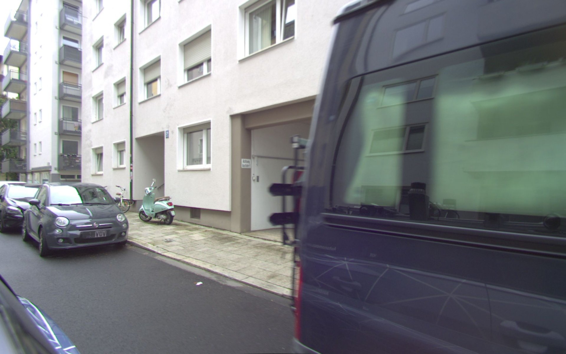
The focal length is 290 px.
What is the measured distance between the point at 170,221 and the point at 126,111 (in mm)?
6652

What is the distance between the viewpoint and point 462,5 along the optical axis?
1.02 meters

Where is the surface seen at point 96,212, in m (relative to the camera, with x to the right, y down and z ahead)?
(-3.91, 0.76, 6.31)

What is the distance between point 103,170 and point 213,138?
1175 centimetres

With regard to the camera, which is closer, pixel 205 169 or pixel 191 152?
pixel 205 169

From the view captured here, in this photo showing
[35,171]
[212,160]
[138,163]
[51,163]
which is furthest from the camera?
[35,171]

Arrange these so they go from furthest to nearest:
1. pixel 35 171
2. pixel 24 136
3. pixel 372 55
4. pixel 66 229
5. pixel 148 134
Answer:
pixel 24 136
pixel 35 171
pixel 148 134
pixel 66 229
pixel 372 55

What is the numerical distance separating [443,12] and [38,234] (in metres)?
8.11

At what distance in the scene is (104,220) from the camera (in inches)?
246

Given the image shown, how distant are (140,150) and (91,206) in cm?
662

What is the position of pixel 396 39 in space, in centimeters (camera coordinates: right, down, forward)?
(47, -53, 118)

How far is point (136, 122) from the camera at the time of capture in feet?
40.9

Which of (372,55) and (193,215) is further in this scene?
(193,215)

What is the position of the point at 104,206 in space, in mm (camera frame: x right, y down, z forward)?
(-3996, 691, 6759)

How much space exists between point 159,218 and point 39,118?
2531 cm

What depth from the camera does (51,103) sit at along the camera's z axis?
23.5 m

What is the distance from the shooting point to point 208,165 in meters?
9.15

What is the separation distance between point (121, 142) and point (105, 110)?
2761 mm

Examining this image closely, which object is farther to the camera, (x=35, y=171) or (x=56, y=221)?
(x=35, y=171)

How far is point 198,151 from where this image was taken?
33.8 ft

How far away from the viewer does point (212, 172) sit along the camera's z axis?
8653 mm

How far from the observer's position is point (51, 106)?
23.3 m

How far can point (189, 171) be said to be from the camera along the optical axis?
373 inches
